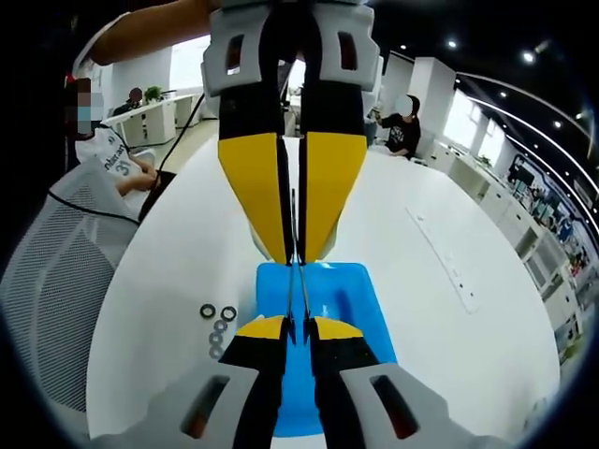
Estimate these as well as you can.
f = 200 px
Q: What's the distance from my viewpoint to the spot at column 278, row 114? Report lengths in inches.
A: It's roughly 2.4 in from the lens.
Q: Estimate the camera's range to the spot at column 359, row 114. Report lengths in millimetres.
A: Somewhere near 59 mm.
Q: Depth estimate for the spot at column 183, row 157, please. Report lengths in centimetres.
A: Maybe 216.8 cm.
